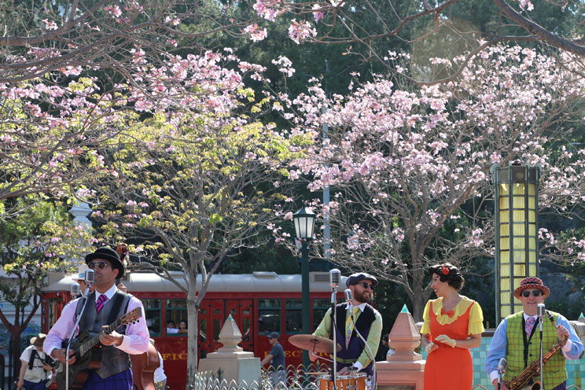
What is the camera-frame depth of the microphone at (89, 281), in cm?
631.2
